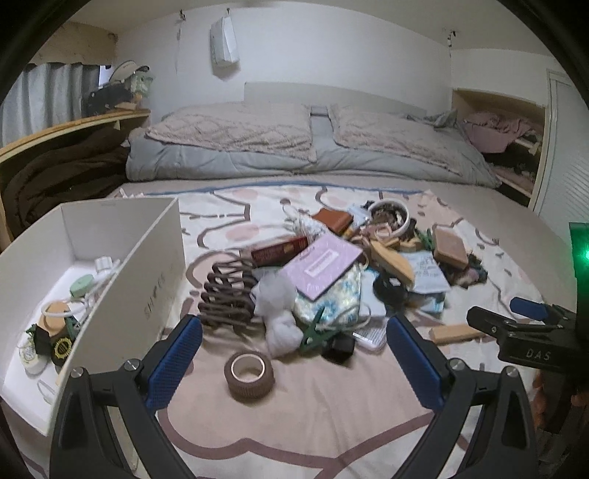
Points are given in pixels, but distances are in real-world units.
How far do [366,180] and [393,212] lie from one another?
19.77 inches

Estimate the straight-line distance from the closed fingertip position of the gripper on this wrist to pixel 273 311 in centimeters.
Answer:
9.0

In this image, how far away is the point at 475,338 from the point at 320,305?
21.7 centimetres

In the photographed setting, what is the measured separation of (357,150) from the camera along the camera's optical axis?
0.847 metres

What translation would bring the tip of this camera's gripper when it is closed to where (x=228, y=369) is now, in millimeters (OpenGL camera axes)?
(-55, -65, -41)

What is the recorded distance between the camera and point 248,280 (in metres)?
0.244

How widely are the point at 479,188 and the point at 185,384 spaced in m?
1.367

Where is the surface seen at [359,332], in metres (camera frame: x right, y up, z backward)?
(0.072, -0.085, -0.225)

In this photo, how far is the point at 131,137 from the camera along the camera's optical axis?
66.2cm

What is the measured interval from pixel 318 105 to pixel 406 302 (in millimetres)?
1138

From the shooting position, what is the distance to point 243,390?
0.525ft

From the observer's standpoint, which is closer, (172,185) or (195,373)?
(195,373)

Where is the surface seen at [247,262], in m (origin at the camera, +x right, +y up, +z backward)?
(-0.054, -0.011, -0.272)

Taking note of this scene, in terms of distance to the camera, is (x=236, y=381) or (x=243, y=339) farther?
(x=243, y=339)

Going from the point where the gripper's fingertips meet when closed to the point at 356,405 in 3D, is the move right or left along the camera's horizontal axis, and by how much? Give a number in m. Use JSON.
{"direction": "right", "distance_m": 0.056}

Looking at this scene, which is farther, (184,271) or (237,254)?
(237,254)

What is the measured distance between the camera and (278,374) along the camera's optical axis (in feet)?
0.623

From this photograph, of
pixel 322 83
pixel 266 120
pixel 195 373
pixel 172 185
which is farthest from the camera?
pixel 322 83

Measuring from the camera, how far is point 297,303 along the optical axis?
0.244m

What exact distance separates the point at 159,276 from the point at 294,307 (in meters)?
0.154

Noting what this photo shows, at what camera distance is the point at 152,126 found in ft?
2.196

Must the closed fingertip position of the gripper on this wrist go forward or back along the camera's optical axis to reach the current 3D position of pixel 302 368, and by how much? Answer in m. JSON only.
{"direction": "forward", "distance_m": 0.065}

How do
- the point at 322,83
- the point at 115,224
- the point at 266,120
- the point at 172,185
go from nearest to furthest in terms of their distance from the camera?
the point at 115,224, the point at 172,185, the point at 266,120, the point at 322,83

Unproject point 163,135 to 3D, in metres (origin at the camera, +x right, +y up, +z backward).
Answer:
(-0.486, 0.447, -0.672)

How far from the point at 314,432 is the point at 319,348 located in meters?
0.088

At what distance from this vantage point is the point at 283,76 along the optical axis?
94.2 centimetres

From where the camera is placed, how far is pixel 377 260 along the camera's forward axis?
30.7 centimetres
